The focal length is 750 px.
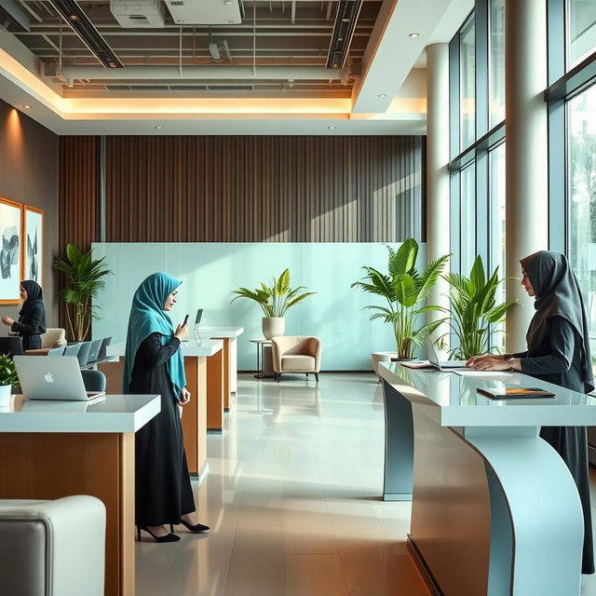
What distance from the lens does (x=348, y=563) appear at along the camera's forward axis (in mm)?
4090

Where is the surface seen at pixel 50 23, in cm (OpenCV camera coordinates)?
(-329, -365, 995)

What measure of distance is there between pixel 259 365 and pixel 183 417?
25.5 ft

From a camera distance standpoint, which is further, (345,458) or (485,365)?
(345,458)

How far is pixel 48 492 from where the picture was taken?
301 centimetres

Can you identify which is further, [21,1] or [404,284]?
[404,284]

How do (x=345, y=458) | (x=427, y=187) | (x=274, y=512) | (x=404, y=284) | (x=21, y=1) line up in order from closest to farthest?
1. (x=274, y=512)
2. (x=345, y=458)
3. (x=21, y=1)
4. (x=404, y=284)
5. (x=427, y=187)

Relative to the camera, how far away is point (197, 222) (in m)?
14.3

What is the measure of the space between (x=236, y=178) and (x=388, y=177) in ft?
9.59

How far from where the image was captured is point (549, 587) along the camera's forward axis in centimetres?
270

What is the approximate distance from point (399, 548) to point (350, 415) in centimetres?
482

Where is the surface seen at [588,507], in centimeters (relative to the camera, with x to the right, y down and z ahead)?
(143, 103, 368)

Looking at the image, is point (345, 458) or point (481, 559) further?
point (345, 458)

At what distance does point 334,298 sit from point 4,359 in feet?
36.1

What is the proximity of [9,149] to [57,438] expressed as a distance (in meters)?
9.82

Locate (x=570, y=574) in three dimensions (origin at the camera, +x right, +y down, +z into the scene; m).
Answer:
(0.99, 1.01, 2.72)

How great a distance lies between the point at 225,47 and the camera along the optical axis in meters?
10.6

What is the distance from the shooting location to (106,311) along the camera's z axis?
14008 millimetres

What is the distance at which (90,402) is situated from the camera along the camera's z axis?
3160 millimetres

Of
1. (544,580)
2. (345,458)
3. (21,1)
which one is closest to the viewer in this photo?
(544,580)

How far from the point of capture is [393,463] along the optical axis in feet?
17.3

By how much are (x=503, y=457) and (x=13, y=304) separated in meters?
10.4

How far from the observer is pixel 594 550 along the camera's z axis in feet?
13.6
